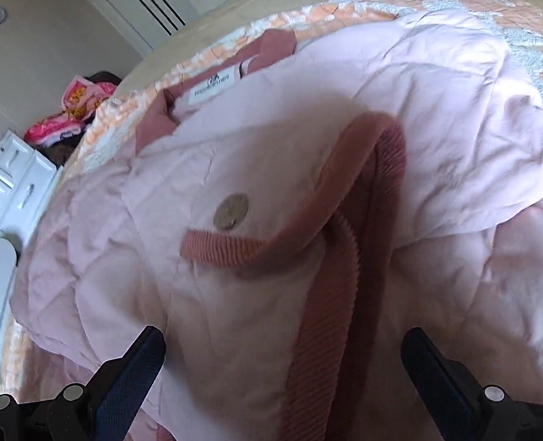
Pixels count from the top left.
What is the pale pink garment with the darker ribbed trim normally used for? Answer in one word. Wearing
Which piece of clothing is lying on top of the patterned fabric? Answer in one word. Jacket
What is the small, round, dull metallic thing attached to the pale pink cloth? It is a button or snap fastener.
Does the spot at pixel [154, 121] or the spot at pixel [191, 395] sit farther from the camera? The spot at pixel [154, 121].
